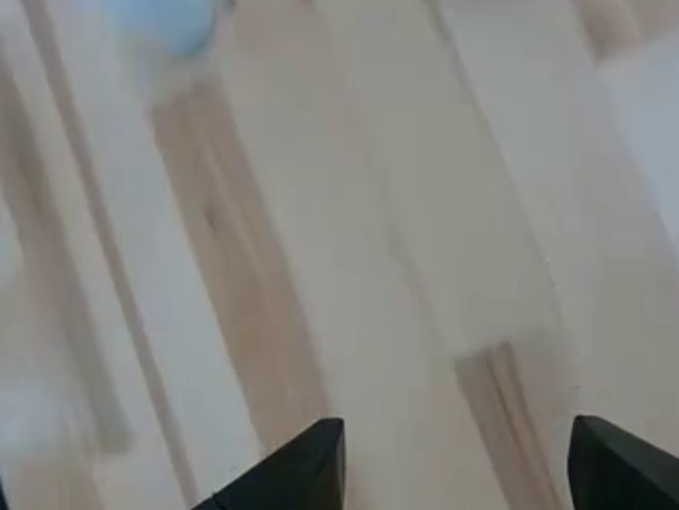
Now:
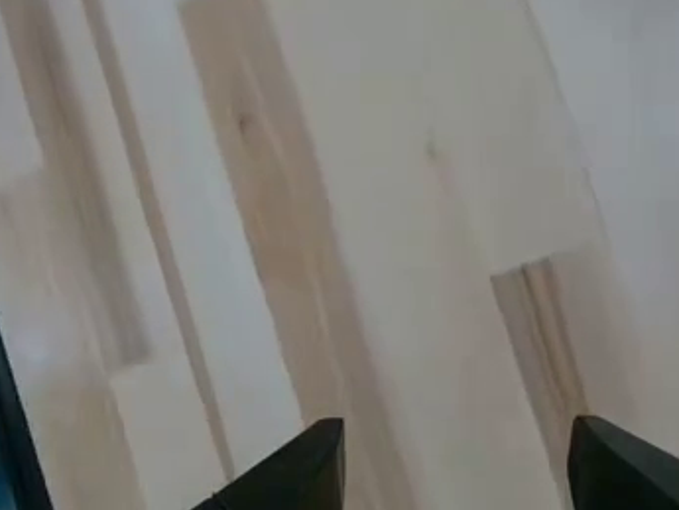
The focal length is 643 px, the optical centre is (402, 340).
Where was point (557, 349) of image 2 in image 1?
[522, 428]
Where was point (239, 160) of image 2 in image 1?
[210, 254]
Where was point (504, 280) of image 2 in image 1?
[467, 362]
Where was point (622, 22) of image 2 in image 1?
[564, 119]
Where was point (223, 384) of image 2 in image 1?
[201, 471]
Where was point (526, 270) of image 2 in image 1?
[488, 352]
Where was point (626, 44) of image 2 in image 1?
[569, 139]
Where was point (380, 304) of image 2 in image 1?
[350, 389]
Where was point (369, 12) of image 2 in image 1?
[328, 114]
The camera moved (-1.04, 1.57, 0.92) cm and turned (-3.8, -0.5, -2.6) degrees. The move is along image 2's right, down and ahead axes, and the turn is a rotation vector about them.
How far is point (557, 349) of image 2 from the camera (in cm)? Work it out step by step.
Match in image 1: (522, 428)
Lens distortion: small
With the camera's turn undone = (522, 428) rotated by (3.8, 0.5, 2.6) degrees = (524, 390)
Disparity in y = 390 - 349 = 41 px
Pixels from centre = 390 - 340 = 50 px
Depth = (focal length * move down - pixels from centre * move ahead) / disparity = (643 * 1.57 - 50 * 0.92) / 41 = (1009.51 - 46) / 41 = 963.51 / 41 = 23.5 cm
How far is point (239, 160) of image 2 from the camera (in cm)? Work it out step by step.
Match in image 1: (210, 254)
Lens distortion: small
With the camera's turn undone = (210, 254) rotated by (3.8, 0.5, 2.6) degrees = (219, 202)
Disparity in y = 202 - 160 = 42 px
Pixels from centre = 202 - 340 = -138 px
Depth = (focal length * move down - pixels from centre * move ahead) / disparity = (643 * 1.57 - (-138) * 0.92) / 42 = (1009.51 - (-126.96)) / 42 = 1136.47 / 42 = 27.1 cm
